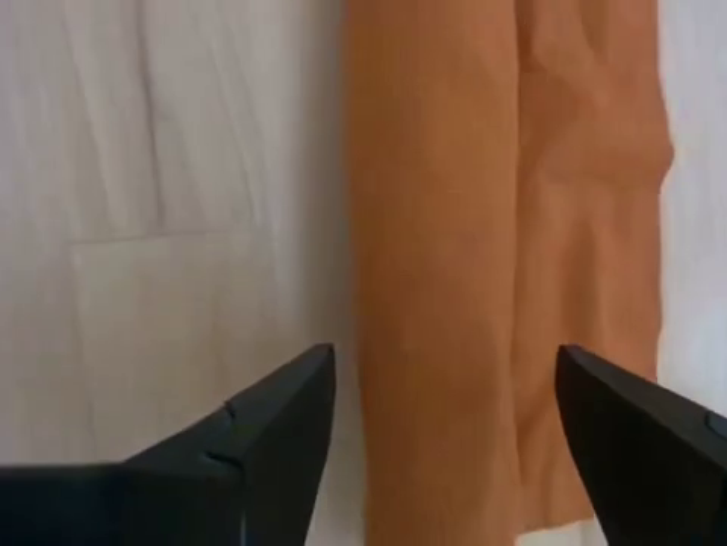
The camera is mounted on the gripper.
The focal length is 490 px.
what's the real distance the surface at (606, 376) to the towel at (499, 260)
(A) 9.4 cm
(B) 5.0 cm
(B) 5.0 cm

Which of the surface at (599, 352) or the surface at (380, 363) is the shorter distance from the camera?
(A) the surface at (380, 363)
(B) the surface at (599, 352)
(A) the surface at (380, 363)

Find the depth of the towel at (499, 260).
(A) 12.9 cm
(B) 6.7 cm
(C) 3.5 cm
(A) 12.9 cm

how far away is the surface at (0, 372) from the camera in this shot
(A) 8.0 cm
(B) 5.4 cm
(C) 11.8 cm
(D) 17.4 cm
(C) 11.8 cm

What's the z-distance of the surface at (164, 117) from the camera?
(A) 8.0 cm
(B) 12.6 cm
(B) 12.6 cm

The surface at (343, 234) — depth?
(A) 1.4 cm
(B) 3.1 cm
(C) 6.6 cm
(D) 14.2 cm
(D) 14.2 cm

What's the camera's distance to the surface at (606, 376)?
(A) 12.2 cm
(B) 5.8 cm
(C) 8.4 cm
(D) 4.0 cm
(C) 8.4 cm

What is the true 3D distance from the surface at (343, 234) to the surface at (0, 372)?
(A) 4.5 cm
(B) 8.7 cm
(B) 8.7 cm

